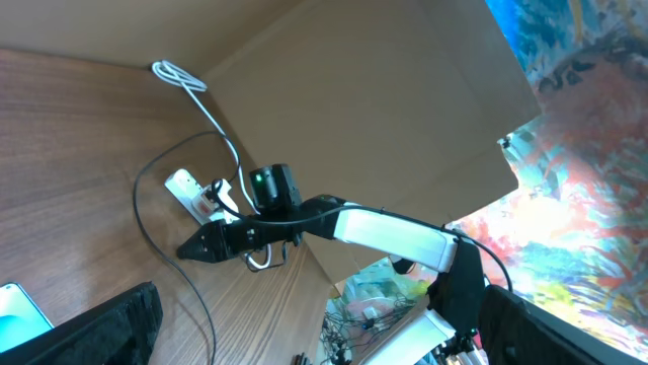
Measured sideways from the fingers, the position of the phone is 30.2 cm to the left.
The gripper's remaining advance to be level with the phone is 16.1 cm.
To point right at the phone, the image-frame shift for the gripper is down.
